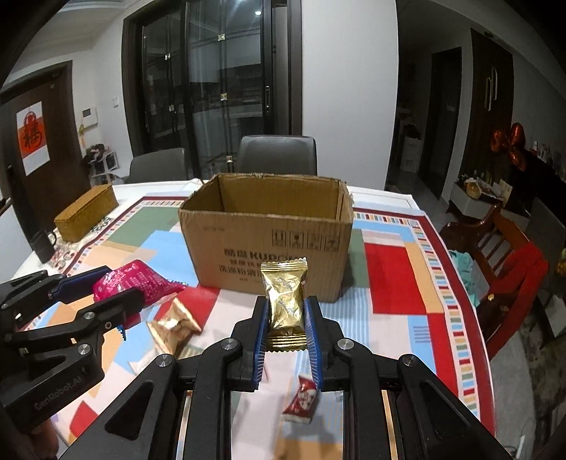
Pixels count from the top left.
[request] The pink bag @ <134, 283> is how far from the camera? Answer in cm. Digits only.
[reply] 12.2
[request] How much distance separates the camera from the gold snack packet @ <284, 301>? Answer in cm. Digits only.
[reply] 11.6
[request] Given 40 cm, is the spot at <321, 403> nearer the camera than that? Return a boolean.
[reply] true
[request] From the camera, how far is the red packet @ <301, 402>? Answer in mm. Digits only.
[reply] 199
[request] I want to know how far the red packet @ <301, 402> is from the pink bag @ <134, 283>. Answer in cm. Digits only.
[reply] 20.9
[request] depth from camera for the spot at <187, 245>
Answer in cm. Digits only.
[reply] 30.2
